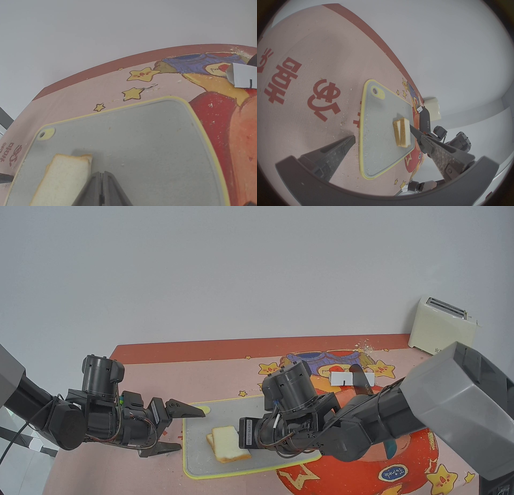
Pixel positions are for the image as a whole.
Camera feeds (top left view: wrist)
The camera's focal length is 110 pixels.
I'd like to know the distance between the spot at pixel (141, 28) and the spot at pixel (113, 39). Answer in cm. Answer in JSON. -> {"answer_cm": 9.8}
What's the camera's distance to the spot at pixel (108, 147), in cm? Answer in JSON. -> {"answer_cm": 11.3}
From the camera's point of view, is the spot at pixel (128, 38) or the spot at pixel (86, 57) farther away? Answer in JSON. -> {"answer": "spot at pixel (86, 57)"}
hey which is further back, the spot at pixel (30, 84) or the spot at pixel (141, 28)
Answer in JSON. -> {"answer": "spot at pixel (30, 84)"}
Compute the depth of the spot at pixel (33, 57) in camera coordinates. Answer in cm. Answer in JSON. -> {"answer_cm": 39.9}
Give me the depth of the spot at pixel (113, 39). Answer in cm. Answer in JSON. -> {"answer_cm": 34.2}
